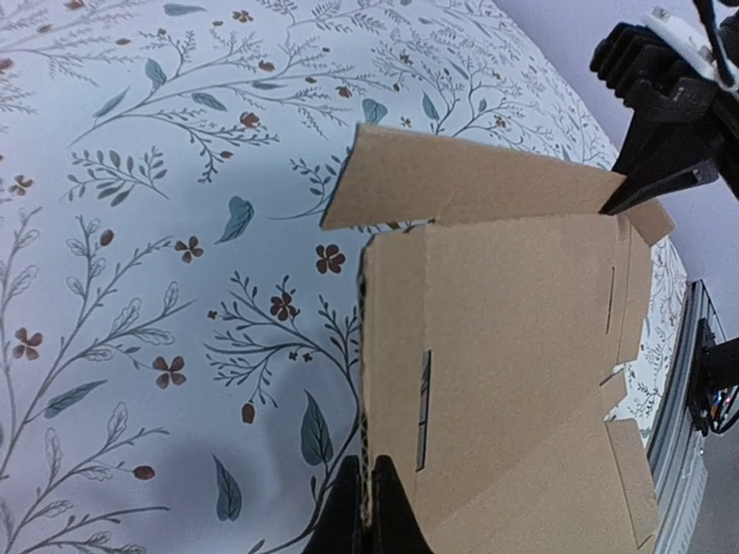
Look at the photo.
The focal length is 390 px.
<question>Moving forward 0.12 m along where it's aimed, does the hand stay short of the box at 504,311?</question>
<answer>no</answer>
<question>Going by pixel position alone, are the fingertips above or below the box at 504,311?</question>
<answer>below</answer>
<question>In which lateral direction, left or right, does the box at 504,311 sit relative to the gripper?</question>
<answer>right</answer>
